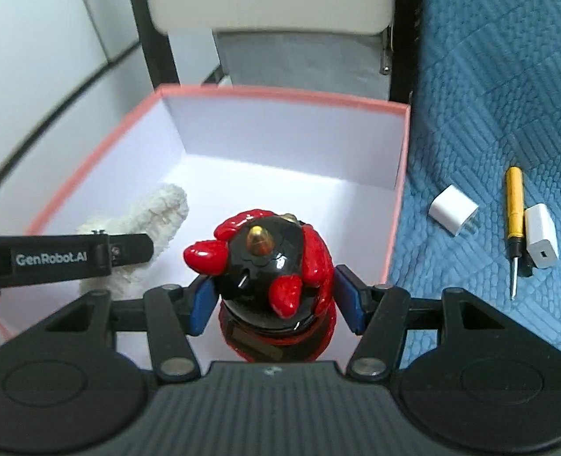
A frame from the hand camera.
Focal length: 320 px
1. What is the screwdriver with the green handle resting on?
The screwdriver's handle is yellow, not green, and it is resting on a blue quilted fabric.
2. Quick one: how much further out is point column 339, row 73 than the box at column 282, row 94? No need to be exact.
1.04 metres
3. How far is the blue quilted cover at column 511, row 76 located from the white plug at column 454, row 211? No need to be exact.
0.16 metres
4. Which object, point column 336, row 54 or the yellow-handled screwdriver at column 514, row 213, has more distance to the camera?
Point column 336, row 54
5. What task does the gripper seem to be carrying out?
It seems to be moving a soft item into or out of an open bin.
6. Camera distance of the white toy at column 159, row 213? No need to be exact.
0.22 metres
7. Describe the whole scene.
A black gripper is over an open white bin with a pink rim, with a dark and red soft item between its fingers. A white fluffy item is on the left side of the bin. To the right, a yellow-handled screwdriver and two small white objects lie on blue quilted fabric.
